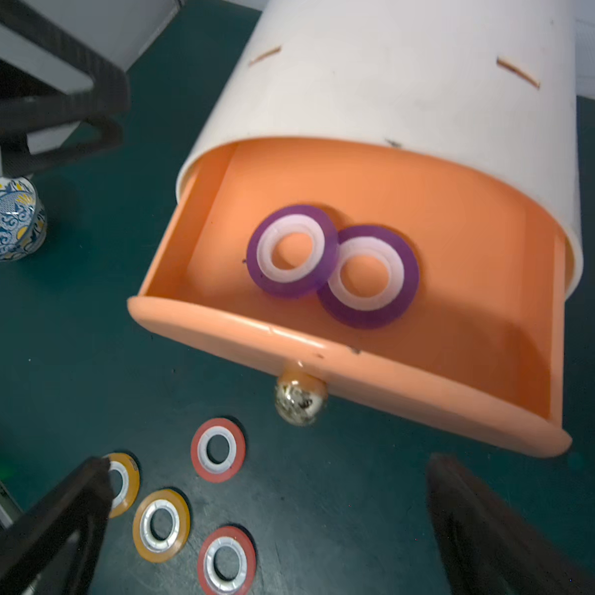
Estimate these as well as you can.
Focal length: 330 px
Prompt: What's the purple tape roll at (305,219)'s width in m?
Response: 0.051

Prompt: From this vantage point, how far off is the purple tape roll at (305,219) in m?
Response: 0.188

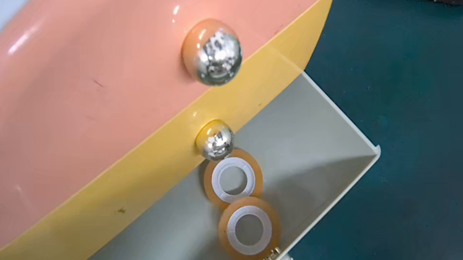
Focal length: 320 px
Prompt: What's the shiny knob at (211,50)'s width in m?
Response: 0.021

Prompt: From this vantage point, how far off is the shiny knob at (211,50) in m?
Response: 0.114

